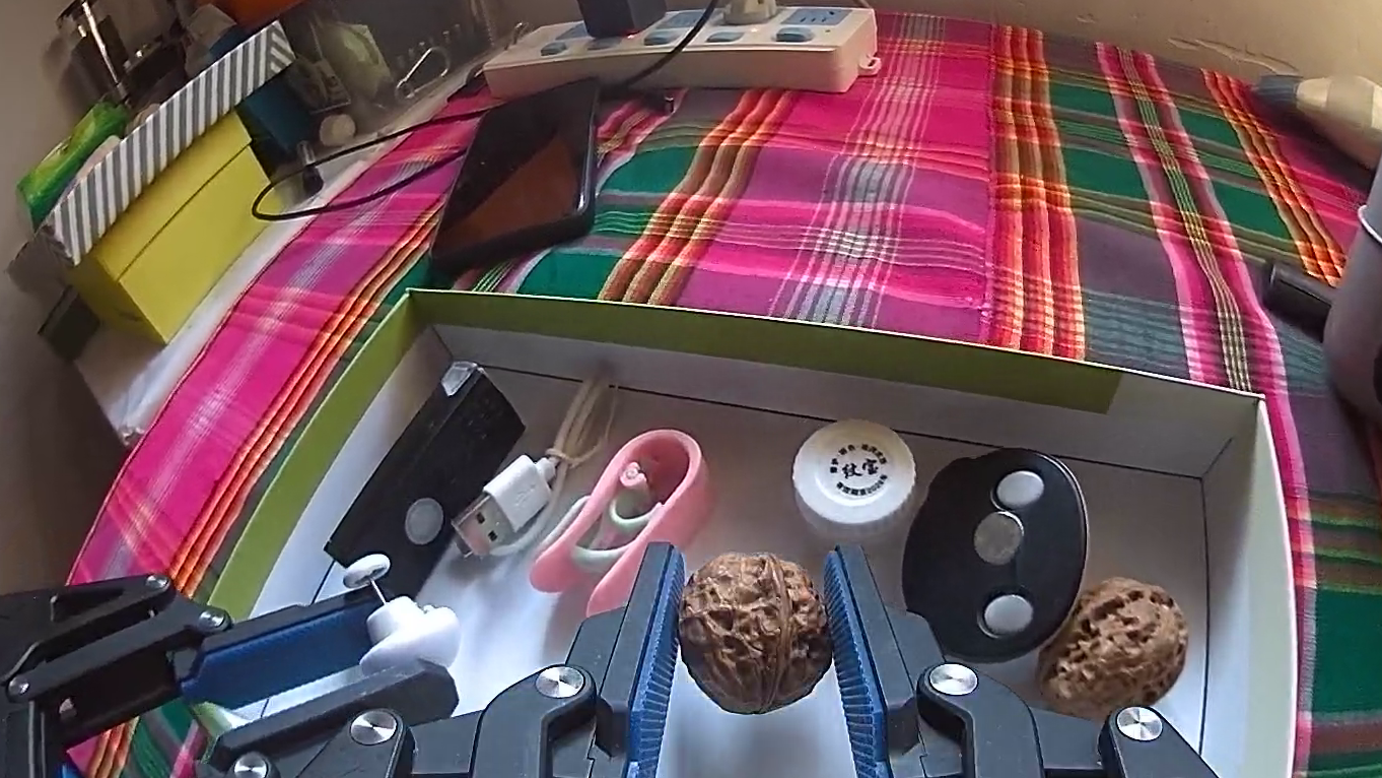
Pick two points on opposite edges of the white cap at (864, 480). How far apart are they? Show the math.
True span ≈ 2.7 cm
Edges: (791, 480), (915, 480)
Span in pixels = 915 − 791 = 124 px
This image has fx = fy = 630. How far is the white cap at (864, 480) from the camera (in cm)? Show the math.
Distance = focal length × true span / span in pixels = 630 × 2.7 / 124 = 13.7 cm
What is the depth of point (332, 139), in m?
0.399
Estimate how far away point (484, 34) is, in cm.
46.2
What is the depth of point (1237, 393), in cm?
10.7
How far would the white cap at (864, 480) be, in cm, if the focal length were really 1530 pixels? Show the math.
Distance = focal length × true span / span in pixels = 1530 × 2.7 / 124 = 33.3 cm
